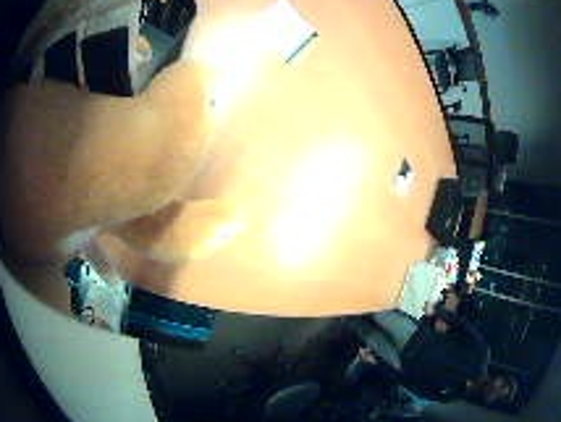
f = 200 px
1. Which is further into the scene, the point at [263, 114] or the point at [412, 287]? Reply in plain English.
The point at [412, 287].
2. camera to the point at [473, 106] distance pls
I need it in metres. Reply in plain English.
I'd say 1.686m.
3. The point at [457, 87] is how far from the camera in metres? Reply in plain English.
1.620m, roughly.
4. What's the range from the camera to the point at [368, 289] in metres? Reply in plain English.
0.835m from the camera.
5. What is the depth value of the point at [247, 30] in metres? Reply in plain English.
The camera is 0.361m from the point at [247, 30].
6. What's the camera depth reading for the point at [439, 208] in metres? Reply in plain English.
0.988m or so.
